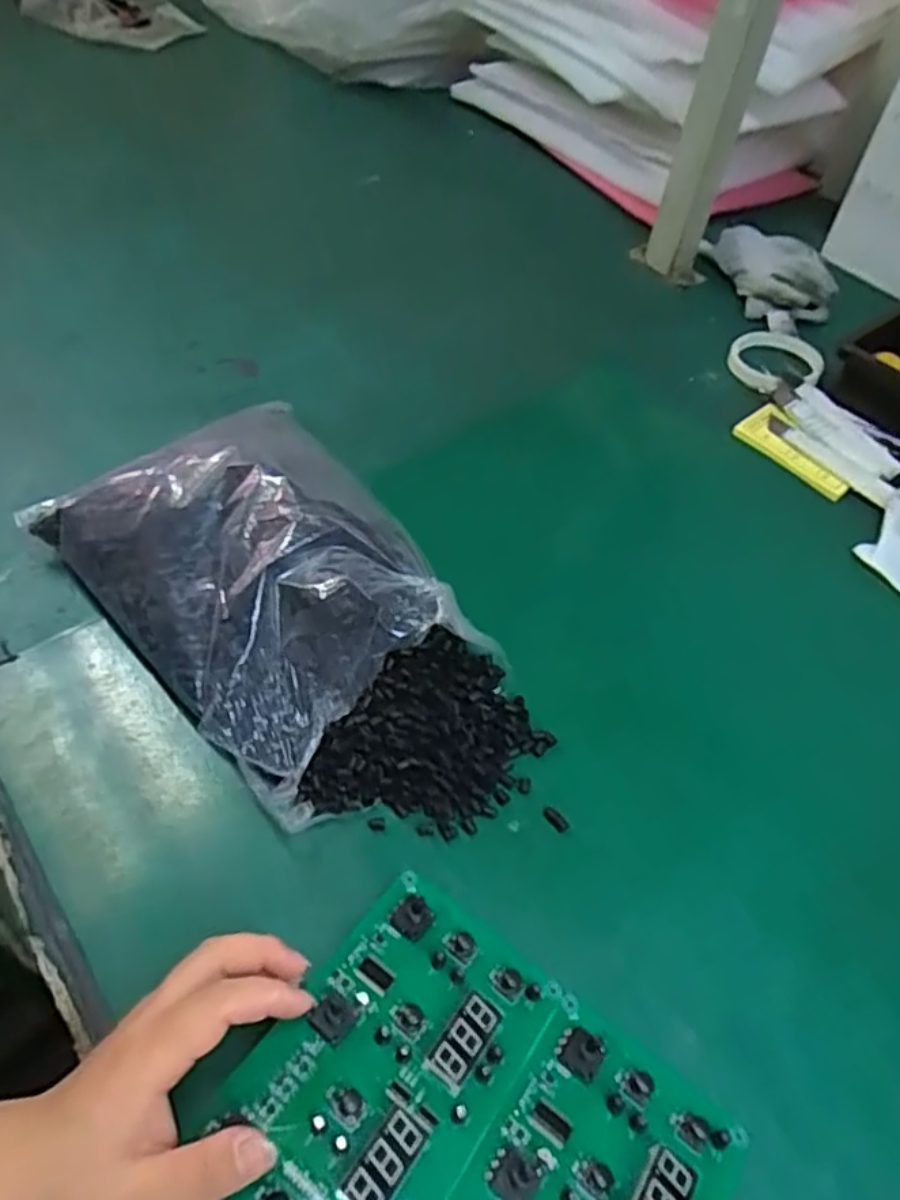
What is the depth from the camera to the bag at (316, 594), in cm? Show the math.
Edges: (146, 454), (470, 835)
Physical size across the view ≈ 31.0 cm
Size in pixels = √((470 − 146)² + (835 − 454)²) = 500 px
Focal length ≈ 780 px
Depth = focal length × physical size ÷ size in pixels = 780 × 31.0 ÷ 500 = 48.4 cm
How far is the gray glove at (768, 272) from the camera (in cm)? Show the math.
Edges: (722, 230), (795, 335)
Physical size across the view ≈ 13.9 cm
Size in pixels = √((795 − 722)² + (335 − 230)²) = 128 px
Depth = focal length × physical size ÷ size in pixels = 780 × 13.9 ÷ 128 = 84.7 cm
